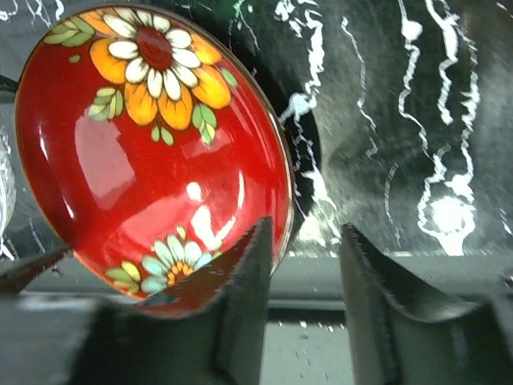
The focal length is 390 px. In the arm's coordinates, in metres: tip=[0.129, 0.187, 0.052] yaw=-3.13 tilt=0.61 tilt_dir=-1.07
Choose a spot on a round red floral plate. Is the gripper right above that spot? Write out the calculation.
Round red floral plate: at (152, 148)
Spot straight below the gripper: (332, 194)
Error right in the picture: about -0.094 m
Error up in the picture: about 0.018 m
Picture right, in the arm's axes = (cos(yaw), sin(yaw)) = (cos(-3.13), sin(-3.13)) = (-1.000, -0.012)
Picture up, in the arm's axes = (-sin(yaw), cos(yaw)) = (0.012, -1.000)
Move = error right * picture right + error up * picture up = -0.094 * (-1.000, -0.012) + 0.018 * (0.012, -1.000) = (0.094, -0.017) m
Target = tip + move = (0.129, 0.187) + (0.094, -0.017) = (0.223, 0.170) m
Distance to move = sqrt(0.094^2 + (-0.017)^2) = 0.096 m
Lined up (within 0.02 m)? 0.096 >= 0.02, so no
